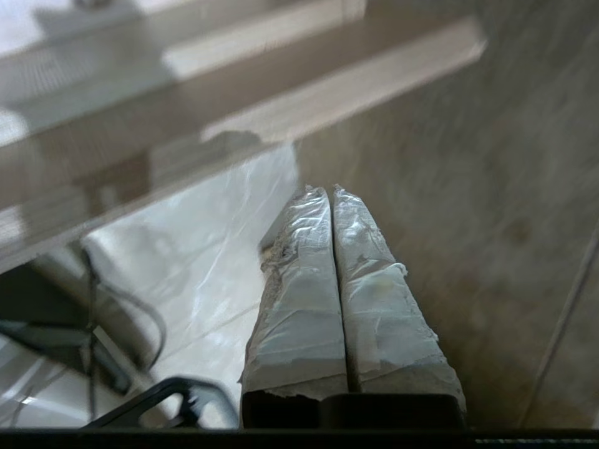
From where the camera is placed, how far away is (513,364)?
1.598ft

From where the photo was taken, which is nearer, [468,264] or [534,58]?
[534,58]

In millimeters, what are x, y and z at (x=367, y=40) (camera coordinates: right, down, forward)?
(43, -115, 253)

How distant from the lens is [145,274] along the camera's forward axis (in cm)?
74.7

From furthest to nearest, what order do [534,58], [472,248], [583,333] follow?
1. [472,248]
2. [583,333]
3. [534,58]

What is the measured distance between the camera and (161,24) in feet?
0.973

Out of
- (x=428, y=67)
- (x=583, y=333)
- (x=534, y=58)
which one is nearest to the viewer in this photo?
(x=428, y=67)

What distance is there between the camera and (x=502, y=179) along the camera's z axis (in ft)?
1.252

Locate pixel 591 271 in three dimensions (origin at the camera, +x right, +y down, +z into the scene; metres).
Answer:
(0.248, 0.040, 0.343)

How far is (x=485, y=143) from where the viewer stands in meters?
0.381

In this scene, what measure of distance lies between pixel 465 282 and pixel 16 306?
54.4cm

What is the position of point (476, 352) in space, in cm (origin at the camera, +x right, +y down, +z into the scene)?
(23.7, 17.2, 54.3)

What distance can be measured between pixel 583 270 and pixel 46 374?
1.911 feet

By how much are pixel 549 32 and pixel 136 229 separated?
0.633 metres

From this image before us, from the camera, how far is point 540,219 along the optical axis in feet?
1.192

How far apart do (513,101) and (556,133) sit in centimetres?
4.3

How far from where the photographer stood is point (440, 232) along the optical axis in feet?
1.634

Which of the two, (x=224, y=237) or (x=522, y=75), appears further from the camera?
(x=224, y=237)

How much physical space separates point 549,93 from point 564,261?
0.151 metres

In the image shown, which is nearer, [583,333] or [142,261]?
[583,333]

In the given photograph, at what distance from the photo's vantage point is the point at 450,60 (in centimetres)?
25.6

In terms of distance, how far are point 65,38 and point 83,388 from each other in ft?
1.410

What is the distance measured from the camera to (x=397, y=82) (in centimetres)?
24.5
